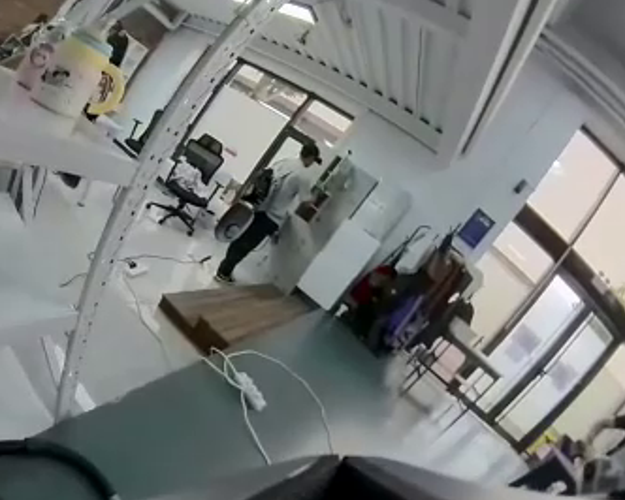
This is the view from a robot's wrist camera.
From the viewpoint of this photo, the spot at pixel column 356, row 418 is 159.3 cm away.
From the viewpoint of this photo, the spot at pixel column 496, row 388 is 348.1 cm away.
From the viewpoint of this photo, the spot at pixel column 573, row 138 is 357.4 cm away.
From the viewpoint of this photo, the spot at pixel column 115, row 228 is 54.7 cm away.
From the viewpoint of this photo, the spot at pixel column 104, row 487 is 48.6 cm away.
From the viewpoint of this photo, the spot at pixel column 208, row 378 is 114.4 cm away.
